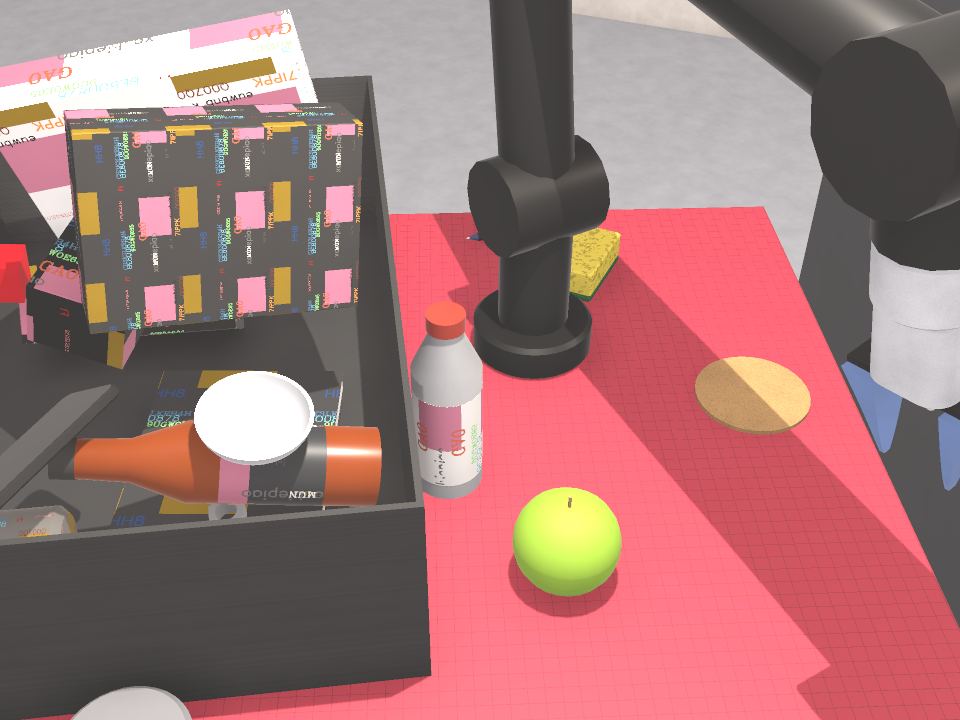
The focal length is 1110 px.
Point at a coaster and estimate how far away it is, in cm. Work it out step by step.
Location: (752, 395)
Endpoints: (696, 381), (808, 409)
Size in the image = √((808 - 696)² + (409 - 381)²) = 115 px
True size ≈ 10.0 cm
Depth = focal length × true size / size in the image = 1110 × 10.0 / 115 = 96.5 cm
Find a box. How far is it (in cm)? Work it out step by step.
Location: (214, 211)
Endpoints: (74, 222), (360, 195)
Size in the image = √((360 - 74)² + (222 - 195)²) = 287 px
True size ≈ 20.7 cm
Depth = focal length × true size / size in the image = 1110 × 20.7 / 287 = 80.1 cm
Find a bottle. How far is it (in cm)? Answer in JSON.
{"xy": [219, 480], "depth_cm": 78.3}
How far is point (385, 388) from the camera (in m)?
1.00
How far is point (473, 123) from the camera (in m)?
3.03
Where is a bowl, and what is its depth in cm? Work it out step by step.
Location: (254, 417)
Endpoints: (194, 418), (313, 418)
Size in the image = 313 - 194 = 119 px
True size ≈ 8.2 cm
Depth = focal length × true size / size in the image = 1110 × 8.2 / 119 = 76.5 cm
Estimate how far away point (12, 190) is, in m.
1.15
